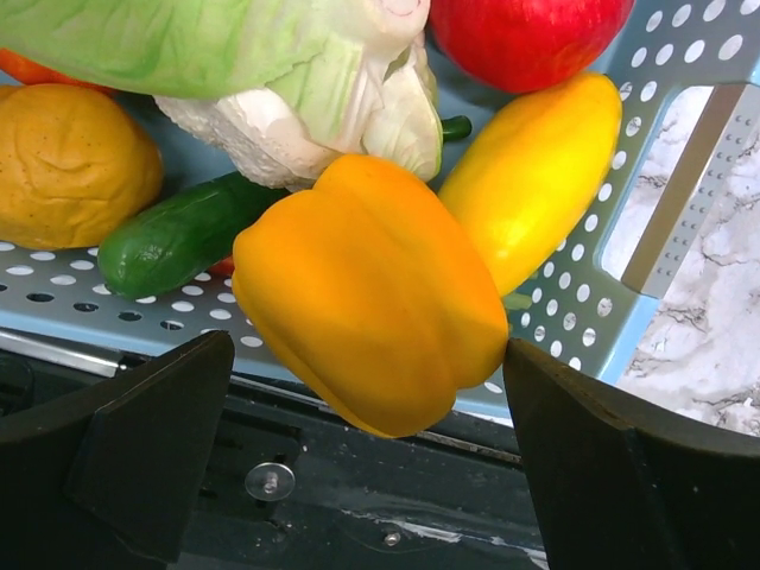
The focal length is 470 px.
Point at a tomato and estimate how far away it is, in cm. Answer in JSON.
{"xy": [523, 36], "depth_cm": 15.5}
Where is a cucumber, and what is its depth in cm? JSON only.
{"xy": [178, 236], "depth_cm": 16.7}
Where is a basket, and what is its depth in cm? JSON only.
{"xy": [583, 321], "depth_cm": 20.5}
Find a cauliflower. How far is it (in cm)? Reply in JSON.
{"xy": [321, 108], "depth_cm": 13.2}
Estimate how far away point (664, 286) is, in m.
0.179
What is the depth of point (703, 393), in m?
0.314
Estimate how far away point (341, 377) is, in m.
0.125
